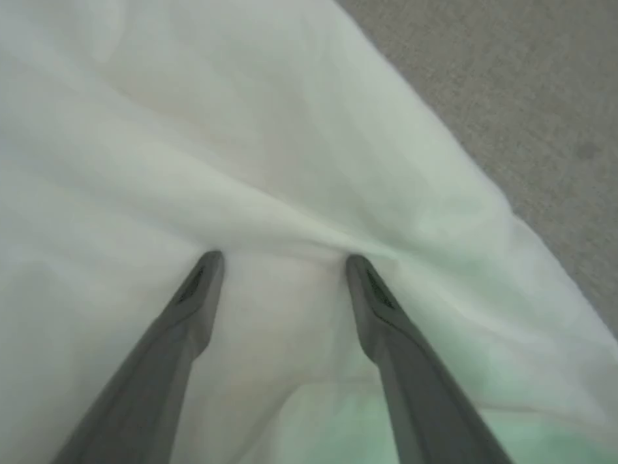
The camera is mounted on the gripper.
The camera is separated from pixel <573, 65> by 126 millimetres.
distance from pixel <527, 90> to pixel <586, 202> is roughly 43 millimetres
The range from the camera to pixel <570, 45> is 128 millimetres.
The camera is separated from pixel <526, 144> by 115 millimetres.
